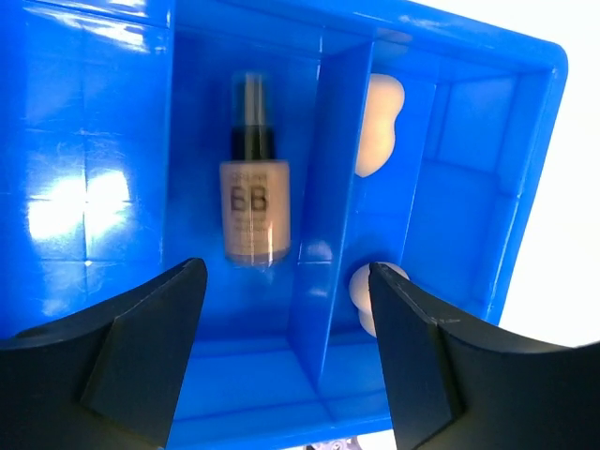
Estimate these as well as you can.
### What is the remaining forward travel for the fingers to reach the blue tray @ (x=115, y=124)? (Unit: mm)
74mm

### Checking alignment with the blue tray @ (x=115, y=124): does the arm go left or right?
Left

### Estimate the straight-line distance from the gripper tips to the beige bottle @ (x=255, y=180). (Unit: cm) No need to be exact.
5cm

